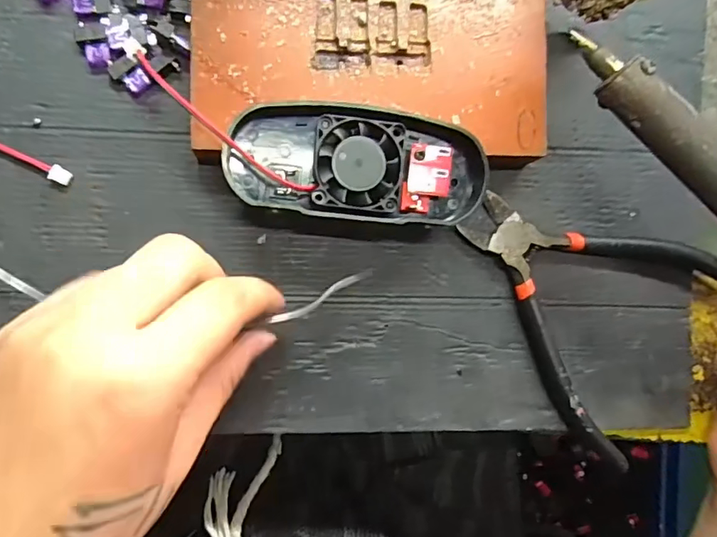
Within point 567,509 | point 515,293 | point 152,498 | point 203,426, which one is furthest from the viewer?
point 567,509

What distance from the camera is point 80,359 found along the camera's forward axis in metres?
0.143

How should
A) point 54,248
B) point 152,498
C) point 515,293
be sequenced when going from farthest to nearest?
point 515,293, point 54,248, point 152,498

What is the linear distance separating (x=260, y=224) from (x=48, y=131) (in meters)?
0.112

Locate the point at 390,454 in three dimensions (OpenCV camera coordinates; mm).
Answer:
(22, 130, 354)

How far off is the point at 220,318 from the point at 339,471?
0.221 metres

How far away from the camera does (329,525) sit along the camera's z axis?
0.321 m

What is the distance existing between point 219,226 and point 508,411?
17.6 centimetres

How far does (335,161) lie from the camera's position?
0.224m

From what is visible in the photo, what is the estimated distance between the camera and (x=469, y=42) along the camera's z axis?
0.249 metres

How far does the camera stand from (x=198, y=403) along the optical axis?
186 mm

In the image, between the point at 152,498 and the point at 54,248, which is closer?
the point at 152,498

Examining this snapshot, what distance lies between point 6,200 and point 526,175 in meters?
0.261

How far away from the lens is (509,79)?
0.830ft

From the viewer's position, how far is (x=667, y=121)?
207 mm

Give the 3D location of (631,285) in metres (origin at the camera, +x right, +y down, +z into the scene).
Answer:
(0.146, 0.009, 0.284)

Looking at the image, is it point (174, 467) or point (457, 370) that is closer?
point (174, 467)

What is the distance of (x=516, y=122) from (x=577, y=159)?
0.161ft

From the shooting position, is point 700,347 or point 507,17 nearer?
point 507,17

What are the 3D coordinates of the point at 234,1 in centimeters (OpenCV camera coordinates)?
(-5.8, -12.4, 23.1)

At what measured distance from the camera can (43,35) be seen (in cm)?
23.7

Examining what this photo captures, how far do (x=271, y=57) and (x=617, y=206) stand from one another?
19.7 cm

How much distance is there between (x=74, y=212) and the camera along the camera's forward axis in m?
0.236
